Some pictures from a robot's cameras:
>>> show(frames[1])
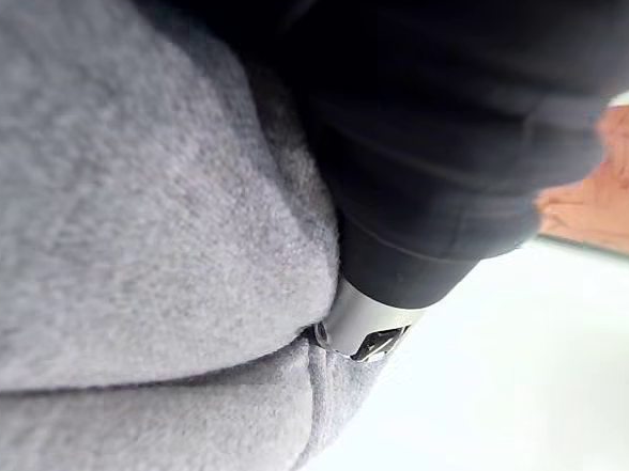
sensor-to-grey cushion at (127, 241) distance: 4.4 centimetres.
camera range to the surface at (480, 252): 6.1 centimetres.
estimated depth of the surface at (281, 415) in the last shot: 7.3 centimetres.
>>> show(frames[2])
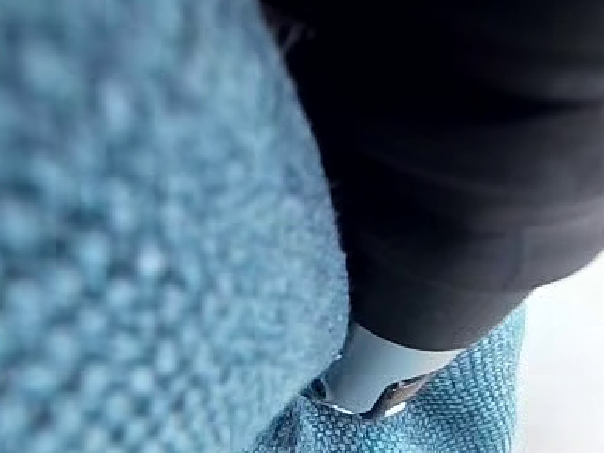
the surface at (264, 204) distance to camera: 6.0 centimetres.
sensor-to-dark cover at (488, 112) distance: 6.1 centimetres.
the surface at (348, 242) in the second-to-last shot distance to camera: 6.5 centimetres.
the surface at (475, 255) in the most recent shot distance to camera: 7.6 centimetres.
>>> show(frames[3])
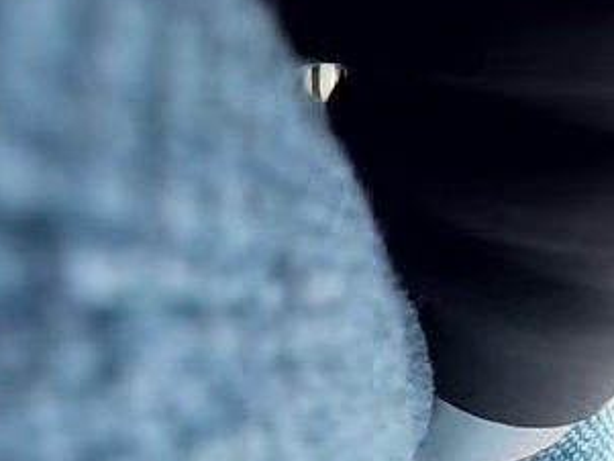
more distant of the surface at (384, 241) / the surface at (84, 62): The surface at (384, 241).
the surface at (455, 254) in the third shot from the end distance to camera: 6.1 centimetres.
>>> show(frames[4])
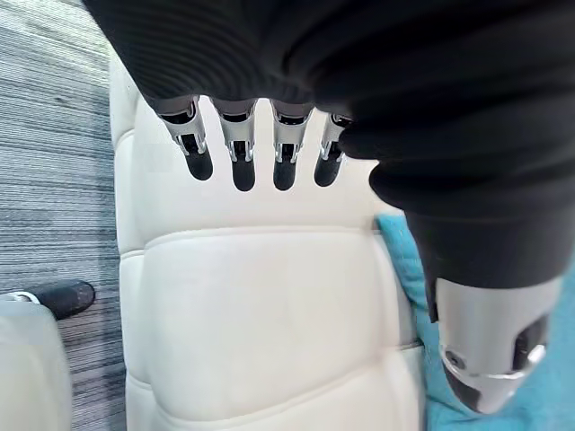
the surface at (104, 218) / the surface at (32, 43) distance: 38.0 centimetres.
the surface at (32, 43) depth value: 53.6 centimetres.
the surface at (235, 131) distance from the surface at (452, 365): 13.0 centimetres.
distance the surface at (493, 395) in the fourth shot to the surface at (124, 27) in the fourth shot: 12.0 centimetres.
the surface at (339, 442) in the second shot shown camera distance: 9.5 centimetres.
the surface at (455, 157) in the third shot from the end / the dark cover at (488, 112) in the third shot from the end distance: 0.6 centimetres.
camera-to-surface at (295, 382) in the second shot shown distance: 7.4 centimetres.
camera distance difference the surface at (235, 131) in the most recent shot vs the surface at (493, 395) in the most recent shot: 7.0 centimetres.
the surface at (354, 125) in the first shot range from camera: 5.7 centimetres.
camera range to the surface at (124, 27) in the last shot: 5.5 centimetres.
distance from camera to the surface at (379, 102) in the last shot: 4.9 centimetres.
